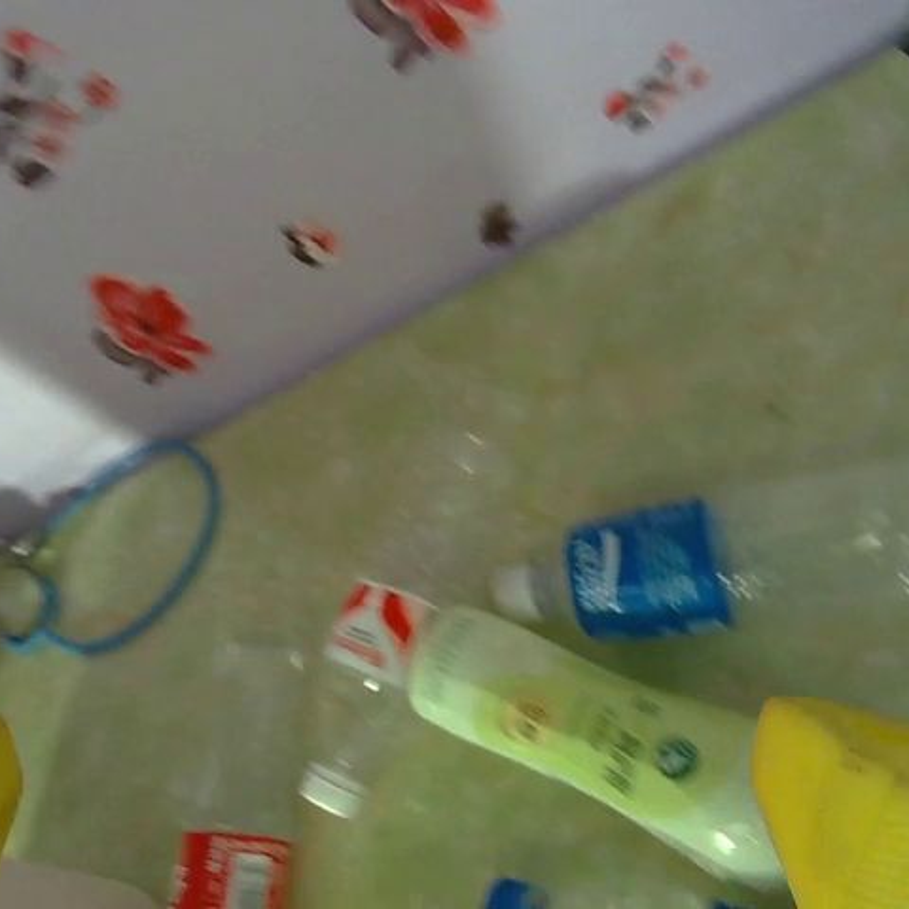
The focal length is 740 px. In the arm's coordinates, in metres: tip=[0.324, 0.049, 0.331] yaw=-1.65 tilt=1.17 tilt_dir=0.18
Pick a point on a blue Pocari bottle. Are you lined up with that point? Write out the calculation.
Blue Pocari bottle: at (858, 538)
Where the gripper would land if it went straight down: below the picture
Offset right in the picture ≈ 0.090 m
Offset up in the picture ≈ 0.158 m
Picture right, in the arm's axes = (cos(yaw), sin(yaw)) = (cos(-1.65), sin(-1.65)) = (-0.079, -0.997)
Picture up, in the arm's axes = (-sin(yaw), cos(yaw)) = (0.997, -0.079)
Move = offset right × picture right + offset up × picture up = 0.090 × (-0.079, -0.997) + 0.158 × (0.997, -0.079) = (0.150, -0.102) m
New position = tip + move = (0.324, 0.049) + (0.150, -0.102) = (0.474, -0.053) m
Length of the move = √(0.150² + (-0.102)²) = 0.181 m
Lined up (within 0.02 m)? 0.181 ≥ 0.02, so no
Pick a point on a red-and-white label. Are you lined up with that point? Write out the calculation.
Red-and-white label: at (226, 870)
Where the gripper would land if it went straight down: below the picture
Offset right in the picture ≈ -0.249 m
Offset up in the picture ≈ 0.039 m
Picture right, in the arm's axes = (cos(yaw), sin(yaw)) = (cos(-1.65), sin(-1.65)) = (-0.079, -0.997)
Picture up, in the arm's axes = (-sin(yaw), cos(yaw)) = (0.997, -0.079)
Move = offset right × picture right + offset up × picture up = -0.249 × (-0.079, -0.997) + 0.039 × (0.997, -0.079) = (0.059, 0.245) m
New position = tip + move = (0.324, 0.049) + (0.059, 0.245) = (0.383, 0.294) m
Length of the move = √(0.059² + 0.245²) = 0.252 m
Lined up (within 0.02 m)? 0.252 ≥ 0.02, so no
